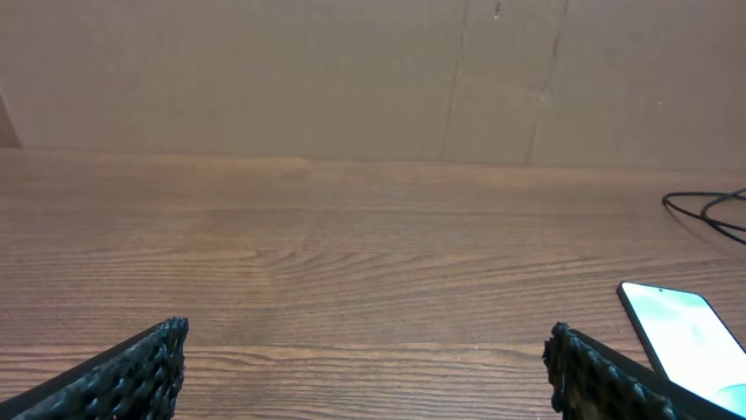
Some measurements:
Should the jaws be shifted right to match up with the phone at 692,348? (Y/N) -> Y
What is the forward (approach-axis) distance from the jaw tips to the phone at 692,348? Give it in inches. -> 6.1 in
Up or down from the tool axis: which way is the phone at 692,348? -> down
